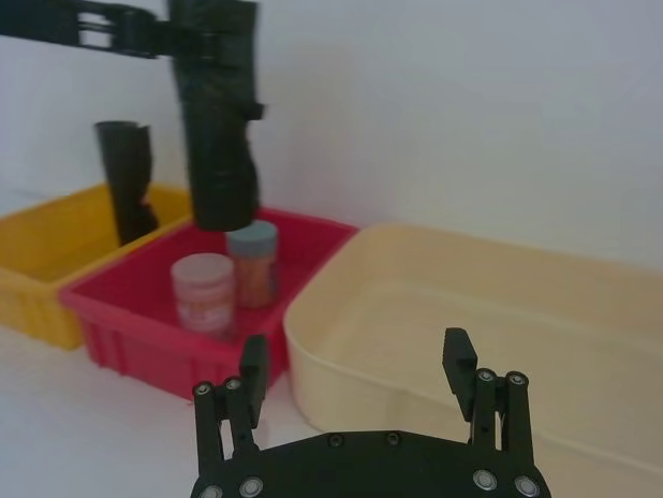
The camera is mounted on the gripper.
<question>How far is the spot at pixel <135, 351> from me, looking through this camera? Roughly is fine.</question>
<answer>31cm.</answer>
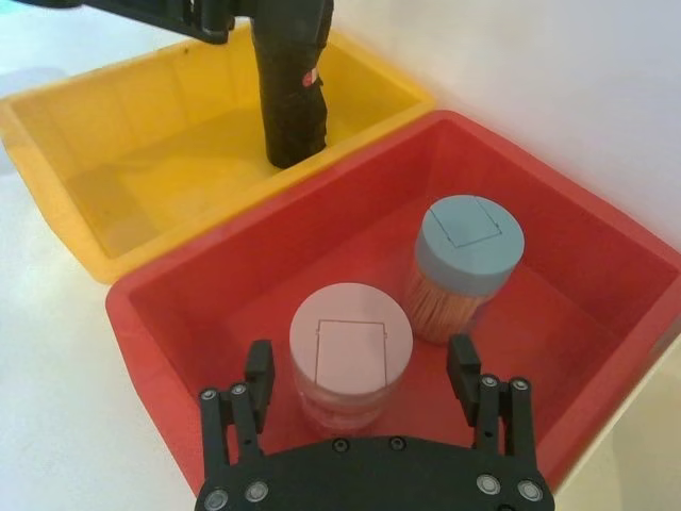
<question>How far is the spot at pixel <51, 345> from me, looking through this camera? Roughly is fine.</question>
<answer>25cm.</answer>
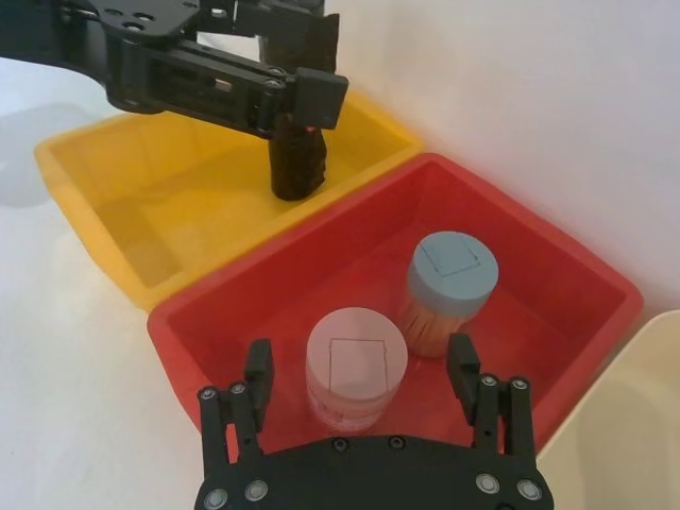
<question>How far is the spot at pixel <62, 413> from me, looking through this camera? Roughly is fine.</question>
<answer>25cm.</answer>
